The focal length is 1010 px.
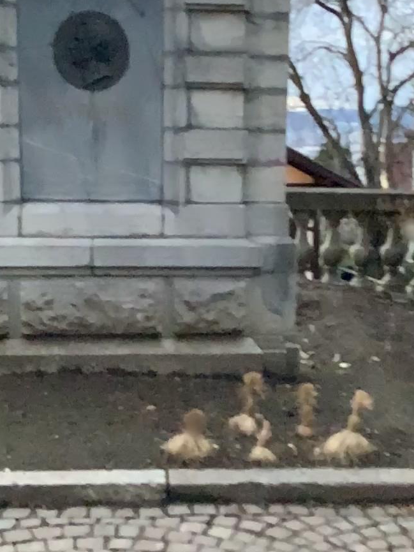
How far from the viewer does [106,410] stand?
189 inches

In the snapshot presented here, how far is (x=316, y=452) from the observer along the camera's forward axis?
4.42 m

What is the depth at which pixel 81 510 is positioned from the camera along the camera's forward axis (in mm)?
3941

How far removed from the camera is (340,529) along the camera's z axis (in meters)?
3.83

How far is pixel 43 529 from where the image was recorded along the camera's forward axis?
3.76 meters

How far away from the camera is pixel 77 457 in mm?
4322
